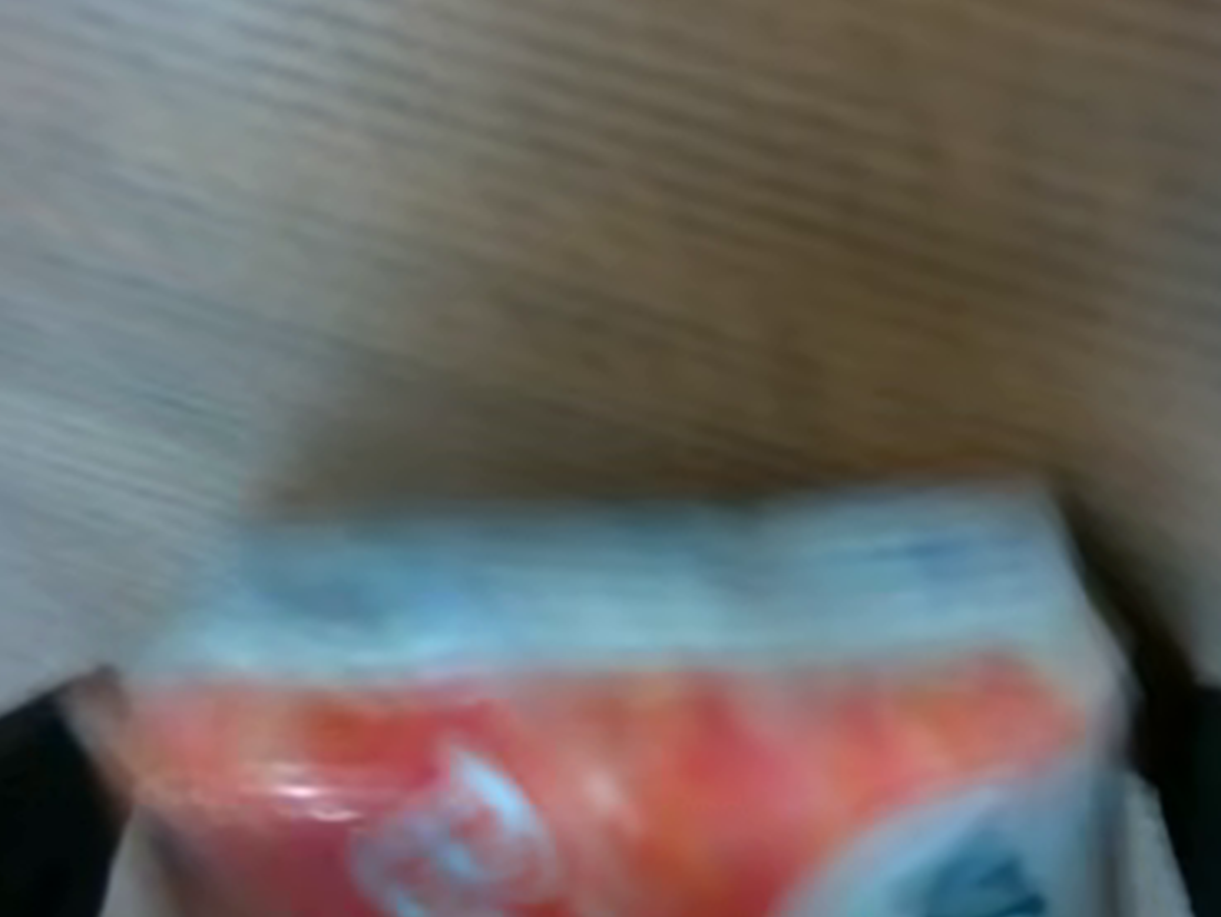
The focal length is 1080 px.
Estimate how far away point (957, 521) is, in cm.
9.1
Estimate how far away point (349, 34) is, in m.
0.091
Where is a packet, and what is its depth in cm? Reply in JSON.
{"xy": [613, 743], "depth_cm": 7.3}
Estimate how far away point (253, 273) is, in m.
0.097
